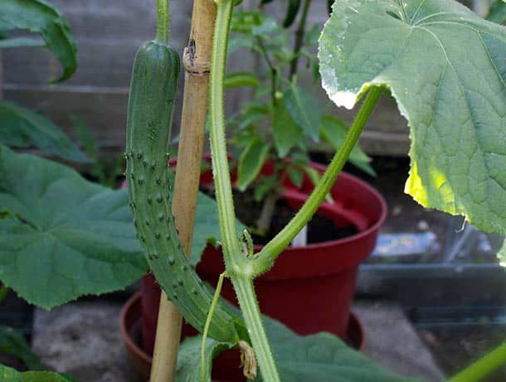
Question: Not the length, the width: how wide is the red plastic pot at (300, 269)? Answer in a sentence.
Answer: For the red plastic pot at (300, 269), the width is 22.9 cm.

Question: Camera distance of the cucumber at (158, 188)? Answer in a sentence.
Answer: The cucumber at (158, 188) sits 71.6 cm from the camera.

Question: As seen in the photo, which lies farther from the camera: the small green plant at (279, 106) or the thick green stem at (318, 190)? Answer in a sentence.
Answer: Between the small green plant at (279, 106) and the thick green stem at (318, 190), the more distant from the lens is the small green plant.

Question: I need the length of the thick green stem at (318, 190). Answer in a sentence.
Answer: Judging from the image, the thick green stem at (318, 190) is about 14.2 cm long.

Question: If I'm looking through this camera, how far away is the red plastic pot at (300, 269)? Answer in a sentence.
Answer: From where the picture was taken, the red plastic pot at (300, 269) is about 110.4 cm away.

